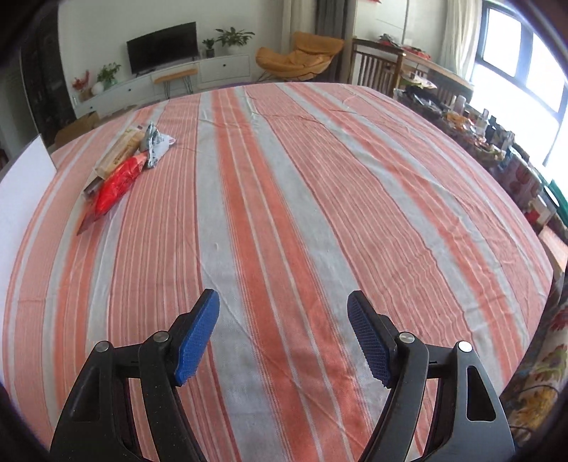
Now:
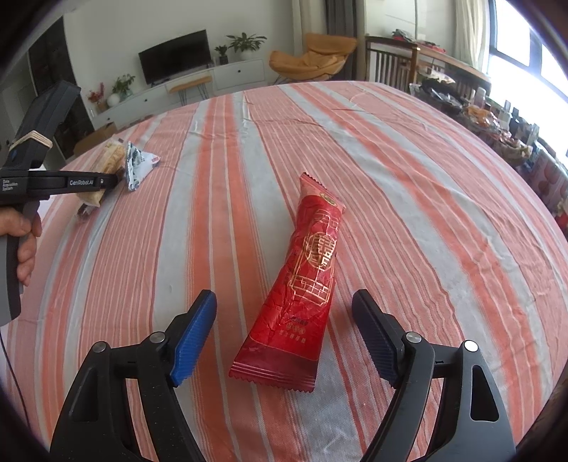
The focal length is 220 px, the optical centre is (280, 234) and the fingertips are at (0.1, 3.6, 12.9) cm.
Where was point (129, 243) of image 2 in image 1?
[161, 211]
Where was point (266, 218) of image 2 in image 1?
[292, 194]
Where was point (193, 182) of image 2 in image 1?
[218, 162]
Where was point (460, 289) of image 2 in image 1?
[439, 248]
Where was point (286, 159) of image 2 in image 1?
[298, 148]
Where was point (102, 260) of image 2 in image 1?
[130, 228]
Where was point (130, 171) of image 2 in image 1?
[150, 149]
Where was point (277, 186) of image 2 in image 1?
[295, 169]
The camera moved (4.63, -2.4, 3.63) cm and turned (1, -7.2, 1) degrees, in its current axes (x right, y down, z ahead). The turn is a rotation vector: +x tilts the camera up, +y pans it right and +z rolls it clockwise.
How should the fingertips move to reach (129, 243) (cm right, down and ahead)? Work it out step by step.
Same point in image 1: (161, 211)
Lens distortion: too large to triangulate
Estimated depth ≈ 16.3 cm
Right of the camera ≈ -13.6 cm
Down from the camera ≈ 0.8 cm
Offset = (right, down, depth) - fingertips = (-13.6, 0.8, 16.3) - (0.1, 3.6, 12.9) = (-13.7, -2.8, 3.4) cm
Between the fingers? no
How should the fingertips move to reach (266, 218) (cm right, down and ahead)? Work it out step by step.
Same point in image 1: (292, 194)
Lens distortion: small
Without the rotation = (292, 194) rotated by (-1, 7.2, -1) degrees = (319, 197)
Parallax in x = 319 - 266 = 53 px
Pixels from centre = 319 - 280 = 39 px
Depth = (focal length * move right - pixels from centre * move ahead) / parallax = (220 * 4.63 - 39 * 3.63) / 53 = (1018.6 - 141.57) / 53 = 877.03 / 53 = 16.5 cm
Right of the camera = (x - centre x) * depth / focal length = (266 - 280) * 16.5 / 220 = -1.1 cm
Down from the camera = (y - centre y) * depth / focal length = (218 - 234) * 16.5 / 220 = -1.2 cm
Offset = (right, down, depth) - fingertips = (-1.1, -1.2, 16.5) - (0.1, 3.6, 12.9) = (-1.2, -4.8, 3.6) cm
Between the fingers? no
